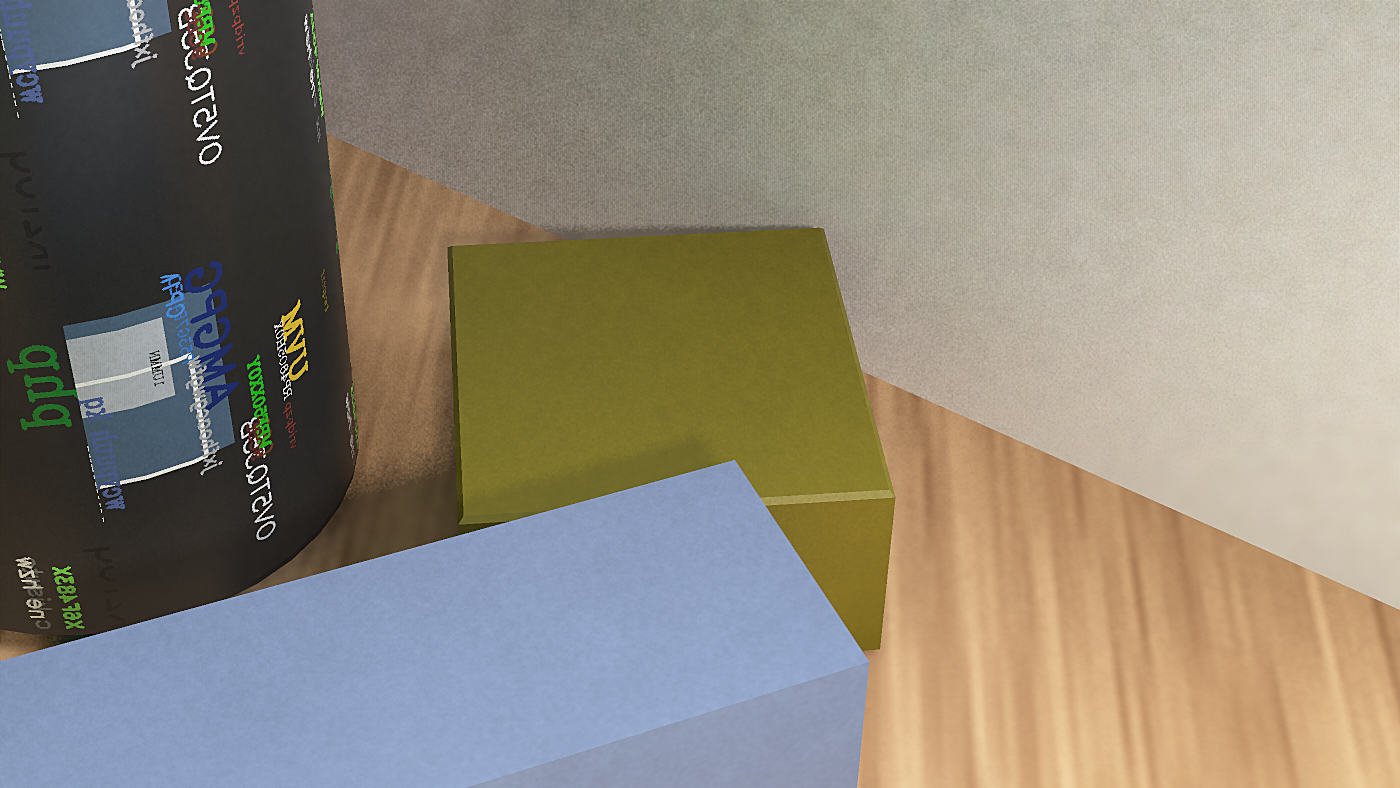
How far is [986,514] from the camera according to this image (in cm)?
29.7

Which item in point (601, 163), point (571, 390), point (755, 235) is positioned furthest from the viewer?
point (601, 163)

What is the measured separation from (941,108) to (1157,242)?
0.03 meters

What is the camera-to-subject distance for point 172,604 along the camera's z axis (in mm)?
272

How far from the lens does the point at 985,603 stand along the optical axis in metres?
0.28

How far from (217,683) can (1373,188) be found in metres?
0.14

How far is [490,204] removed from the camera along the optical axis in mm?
351

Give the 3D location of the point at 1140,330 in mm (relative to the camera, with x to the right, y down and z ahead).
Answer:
(57, -8, 286)

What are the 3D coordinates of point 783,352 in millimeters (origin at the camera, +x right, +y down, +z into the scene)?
(11, -5, 280)

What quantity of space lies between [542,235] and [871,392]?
2.45 inches

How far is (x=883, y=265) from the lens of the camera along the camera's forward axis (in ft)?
1.01

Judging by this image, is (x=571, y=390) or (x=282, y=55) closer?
(x=282, y=55)

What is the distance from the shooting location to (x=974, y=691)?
10.73 inches

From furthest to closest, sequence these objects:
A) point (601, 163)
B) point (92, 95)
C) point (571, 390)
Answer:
point (601, 163) → point (571, 390) → point (92, 95)

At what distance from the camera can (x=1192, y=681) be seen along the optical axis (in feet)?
0.90

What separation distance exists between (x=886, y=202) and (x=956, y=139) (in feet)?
0.06

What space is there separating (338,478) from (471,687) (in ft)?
0.26

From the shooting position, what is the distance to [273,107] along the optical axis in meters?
0.25

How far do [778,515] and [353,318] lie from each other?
0.312 feet

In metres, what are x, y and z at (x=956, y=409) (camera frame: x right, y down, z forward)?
(0.037, 0.002, 0.313)

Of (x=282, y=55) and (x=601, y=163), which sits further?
(x=601, y=163)

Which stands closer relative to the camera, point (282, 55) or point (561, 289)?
point (282, 55)

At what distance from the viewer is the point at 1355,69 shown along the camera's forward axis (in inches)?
9.76
